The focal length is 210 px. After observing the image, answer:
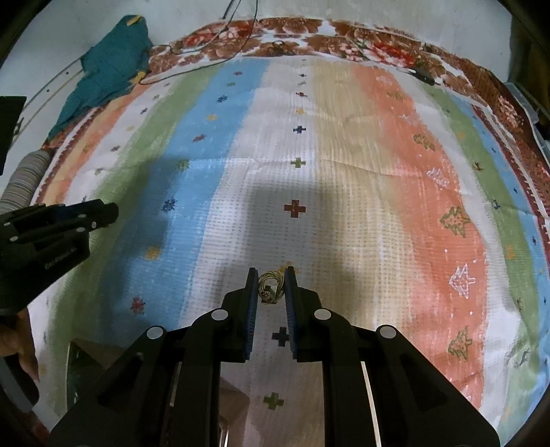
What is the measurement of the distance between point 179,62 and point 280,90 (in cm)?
46.2

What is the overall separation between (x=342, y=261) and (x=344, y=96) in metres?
0.290

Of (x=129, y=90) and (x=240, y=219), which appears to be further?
(x=129, y=90)

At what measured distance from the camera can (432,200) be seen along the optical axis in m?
0.191

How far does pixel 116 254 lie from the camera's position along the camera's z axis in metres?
0.191

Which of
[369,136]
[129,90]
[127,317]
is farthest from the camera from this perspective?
[129,90]

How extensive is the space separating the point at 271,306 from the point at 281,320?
1.4 centimetres

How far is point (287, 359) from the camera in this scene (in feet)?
0.452

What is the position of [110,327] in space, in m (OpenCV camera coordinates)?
(-0.171, 0.106, 0.150)

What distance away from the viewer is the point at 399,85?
33.6 centimetres

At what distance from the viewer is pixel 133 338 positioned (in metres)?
0.148

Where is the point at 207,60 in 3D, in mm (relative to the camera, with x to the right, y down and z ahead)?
(-200, -488, 463)

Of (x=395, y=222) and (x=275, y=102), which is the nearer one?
(x=395, y=222)

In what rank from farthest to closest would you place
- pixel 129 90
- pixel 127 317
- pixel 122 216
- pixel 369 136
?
pixel 129 90 > pixel 369 136 > pixel 122 216 > pixel 127 317

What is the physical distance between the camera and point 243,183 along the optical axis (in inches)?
8.59

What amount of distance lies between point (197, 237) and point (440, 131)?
0.414 metres

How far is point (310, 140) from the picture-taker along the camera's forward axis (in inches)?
9.49

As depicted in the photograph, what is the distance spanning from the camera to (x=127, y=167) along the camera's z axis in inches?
10.19

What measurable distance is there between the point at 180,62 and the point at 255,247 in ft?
2.227

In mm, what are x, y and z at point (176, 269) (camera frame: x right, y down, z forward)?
(-93, 42, 182)

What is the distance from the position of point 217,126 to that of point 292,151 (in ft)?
0.414

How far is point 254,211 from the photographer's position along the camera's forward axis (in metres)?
0.201
